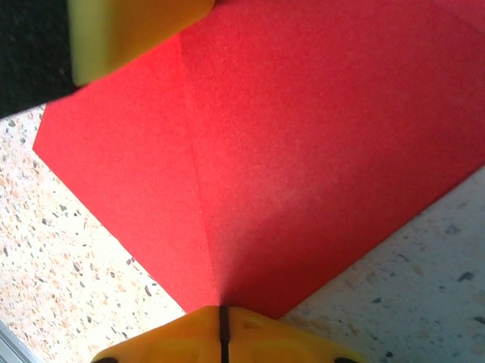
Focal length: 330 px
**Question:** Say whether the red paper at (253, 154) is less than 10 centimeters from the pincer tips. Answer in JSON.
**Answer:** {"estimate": true}

